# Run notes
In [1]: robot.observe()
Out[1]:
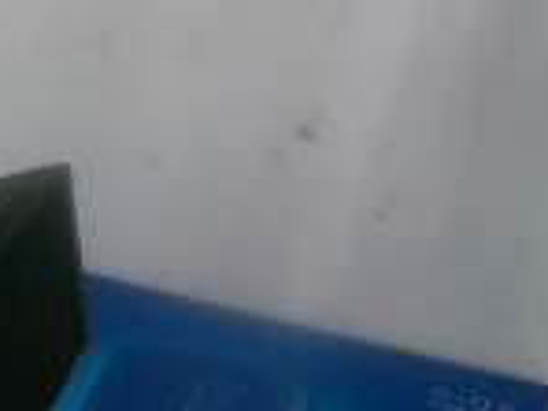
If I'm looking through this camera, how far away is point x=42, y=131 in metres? 0.303 metres
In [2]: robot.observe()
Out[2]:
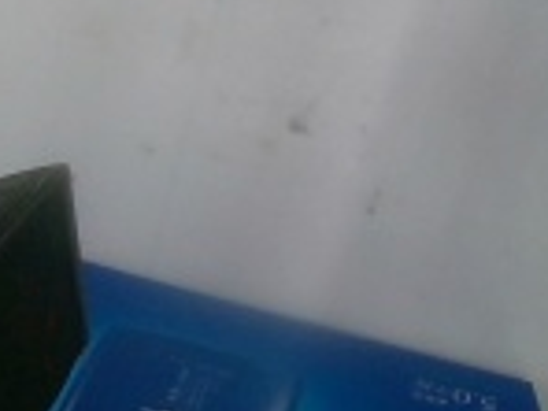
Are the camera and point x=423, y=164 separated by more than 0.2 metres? yep
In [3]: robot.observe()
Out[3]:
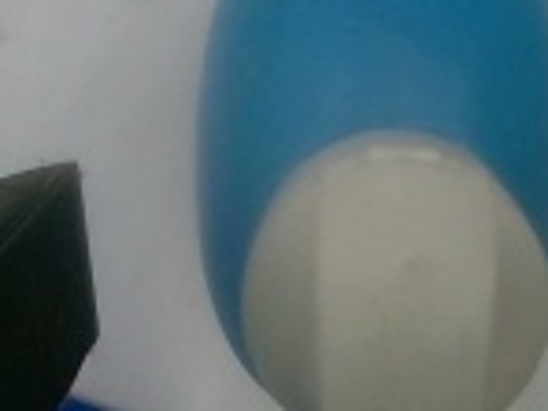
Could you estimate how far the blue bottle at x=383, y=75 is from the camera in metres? 0.095 metres
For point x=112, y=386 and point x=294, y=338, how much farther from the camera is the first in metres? 0.220 metres
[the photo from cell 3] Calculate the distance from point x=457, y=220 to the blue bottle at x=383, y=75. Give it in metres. 0.024 metres
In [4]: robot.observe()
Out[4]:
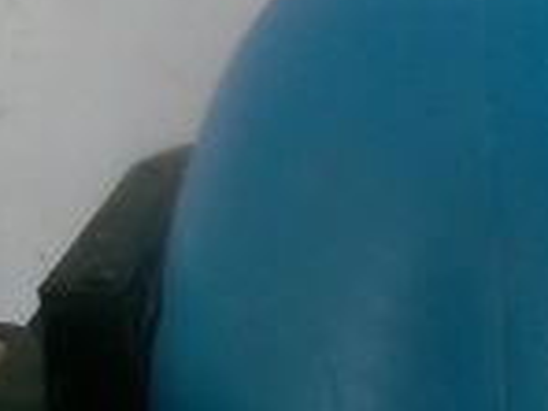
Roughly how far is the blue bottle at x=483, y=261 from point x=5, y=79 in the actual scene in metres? 0.184 metres
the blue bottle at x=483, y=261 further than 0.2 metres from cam nope
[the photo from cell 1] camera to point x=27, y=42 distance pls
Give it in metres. 0.294 metres
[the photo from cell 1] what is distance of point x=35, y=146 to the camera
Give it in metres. 0.305 metres
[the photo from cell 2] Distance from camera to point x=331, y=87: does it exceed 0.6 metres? nope
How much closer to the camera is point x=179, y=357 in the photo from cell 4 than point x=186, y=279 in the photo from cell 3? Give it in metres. 0.211 metres
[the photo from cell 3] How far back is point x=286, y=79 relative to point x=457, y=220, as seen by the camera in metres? 0.020 metres
